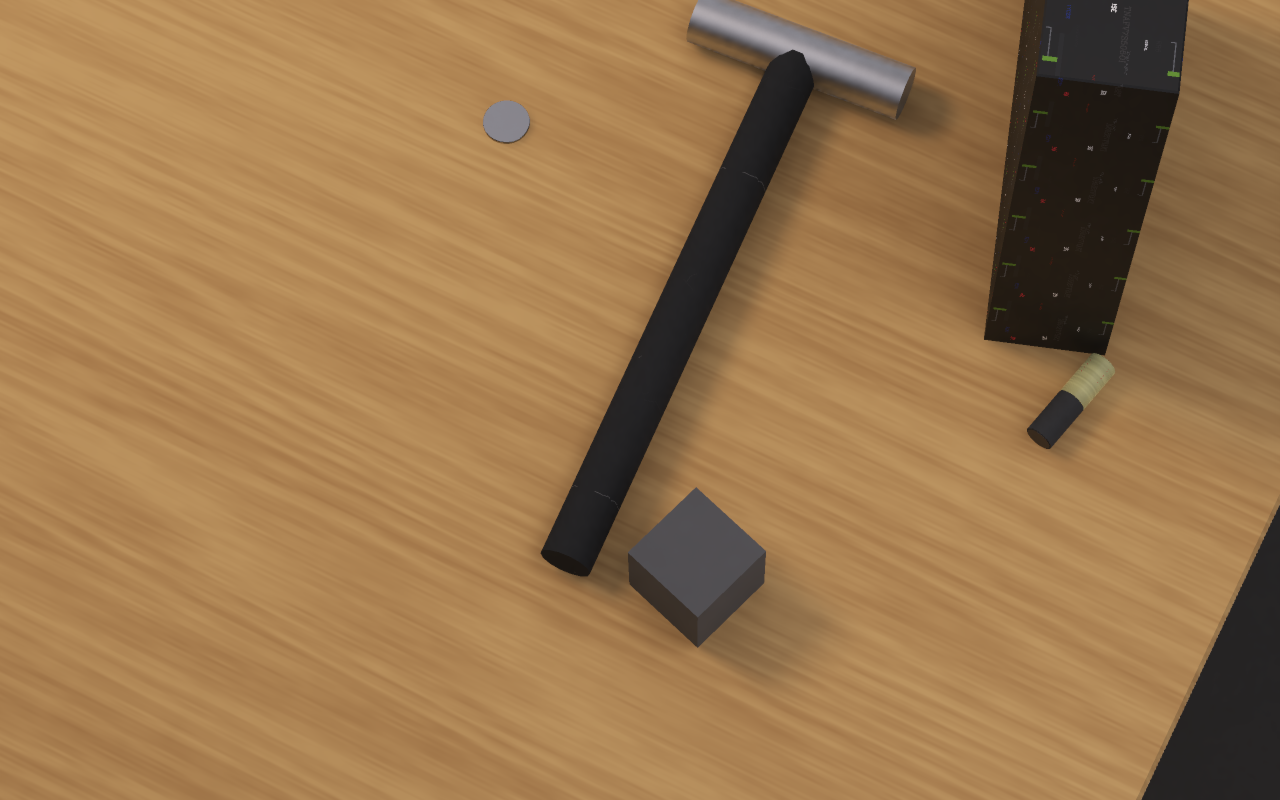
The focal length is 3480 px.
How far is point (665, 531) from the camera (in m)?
1.57
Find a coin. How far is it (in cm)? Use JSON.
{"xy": [506, 122], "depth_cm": 169.8}
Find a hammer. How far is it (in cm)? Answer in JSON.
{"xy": [714, 242], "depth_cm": 164.7}
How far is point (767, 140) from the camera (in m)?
1.67
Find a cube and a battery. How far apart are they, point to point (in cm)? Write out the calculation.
Cube: at (696, 567), depth ≈ 156.6 cm
Battery: at (1071, 401), depth ≈ 162.6 cm
Difference across the image ≈ 19.1 cm
Depth difference = 162.6 - 156.6 = 6.0 cm
Total distance = √(difference across the image² + depth difference²) = √(19.1² + 6.0²) = 20.0 cm
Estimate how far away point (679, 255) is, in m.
1.66
